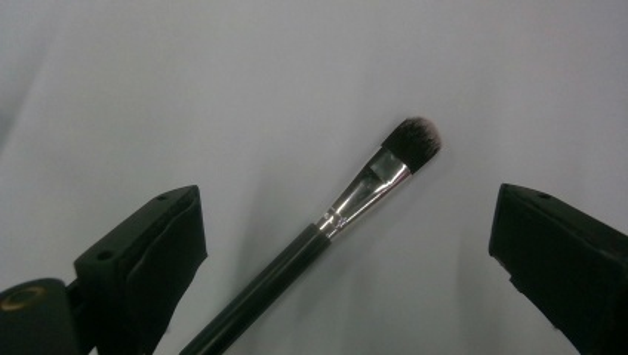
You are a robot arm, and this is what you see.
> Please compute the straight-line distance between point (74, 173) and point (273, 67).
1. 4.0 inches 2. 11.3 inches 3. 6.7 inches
1
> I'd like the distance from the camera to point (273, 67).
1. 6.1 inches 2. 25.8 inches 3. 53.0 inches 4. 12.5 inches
1
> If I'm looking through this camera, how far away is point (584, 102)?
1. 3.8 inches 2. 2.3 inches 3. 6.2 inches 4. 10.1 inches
3
